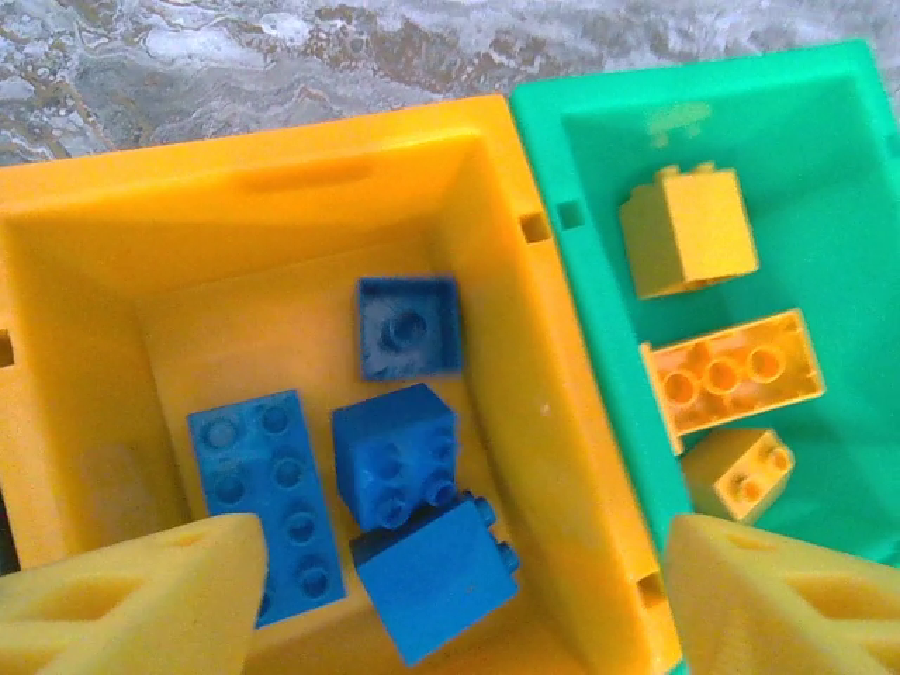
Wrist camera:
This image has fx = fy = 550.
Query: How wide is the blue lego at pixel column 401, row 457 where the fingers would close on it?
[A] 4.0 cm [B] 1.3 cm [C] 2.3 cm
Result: [A]
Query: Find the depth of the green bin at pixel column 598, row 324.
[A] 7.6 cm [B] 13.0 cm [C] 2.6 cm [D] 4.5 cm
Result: [B]
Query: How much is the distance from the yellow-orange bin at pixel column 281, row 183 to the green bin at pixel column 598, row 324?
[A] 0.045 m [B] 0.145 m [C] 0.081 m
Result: [C]
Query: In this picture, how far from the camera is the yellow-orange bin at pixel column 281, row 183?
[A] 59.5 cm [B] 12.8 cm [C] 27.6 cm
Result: [B]
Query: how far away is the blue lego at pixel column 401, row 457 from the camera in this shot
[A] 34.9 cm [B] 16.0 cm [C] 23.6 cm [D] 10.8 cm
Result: [B]
